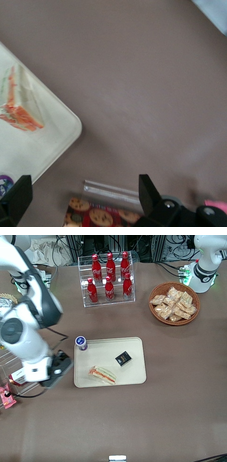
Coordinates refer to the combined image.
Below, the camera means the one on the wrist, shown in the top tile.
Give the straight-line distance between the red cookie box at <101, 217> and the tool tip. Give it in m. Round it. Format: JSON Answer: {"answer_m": 0.25}
